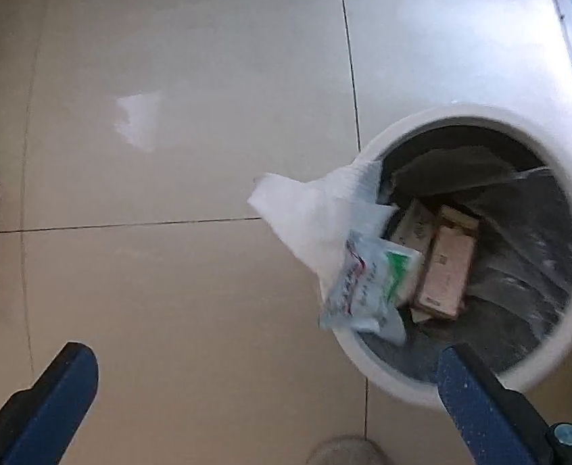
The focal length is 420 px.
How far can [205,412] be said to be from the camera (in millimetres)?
590

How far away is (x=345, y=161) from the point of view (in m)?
0.575

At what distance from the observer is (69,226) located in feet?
2.046

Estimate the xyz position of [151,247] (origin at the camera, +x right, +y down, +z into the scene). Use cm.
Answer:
(-20.6, 2.3, 60.6)

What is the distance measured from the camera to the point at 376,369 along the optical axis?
1.047 ft

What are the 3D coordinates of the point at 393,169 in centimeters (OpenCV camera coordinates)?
(9.6, -5.6, 35.7)

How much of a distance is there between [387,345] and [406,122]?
0.196m

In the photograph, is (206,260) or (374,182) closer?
(374,182)

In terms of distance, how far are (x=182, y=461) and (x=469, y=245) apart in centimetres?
55.0

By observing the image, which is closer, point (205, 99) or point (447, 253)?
point (447, 253)

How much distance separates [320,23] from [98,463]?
0.849m

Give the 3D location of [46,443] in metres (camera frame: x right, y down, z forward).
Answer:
(-0.055, 0.050, 0.075)

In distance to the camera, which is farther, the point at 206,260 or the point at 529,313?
the point at 206,260

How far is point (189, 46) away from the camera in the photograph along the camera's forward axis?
60.7cm

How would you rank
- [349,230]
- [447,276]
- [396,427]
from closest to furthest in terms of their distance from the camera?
1. [349,230]
2. [447,276]
3. [396,427]

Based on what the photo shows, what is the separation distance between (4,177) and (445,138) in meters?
0.742

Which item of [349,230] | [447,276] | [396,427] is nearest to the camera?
[349,230]

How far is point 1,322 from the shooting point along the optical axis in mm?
640

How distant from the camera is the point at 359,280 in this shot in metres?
0.311

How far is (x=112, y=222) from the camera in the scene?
0.614m

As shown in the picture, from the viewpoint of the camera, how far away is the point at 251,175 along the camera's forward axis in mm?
591

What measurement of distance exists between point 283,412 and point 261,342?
115 millimetres

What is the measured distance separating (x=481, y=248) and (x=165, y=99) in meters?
0.509
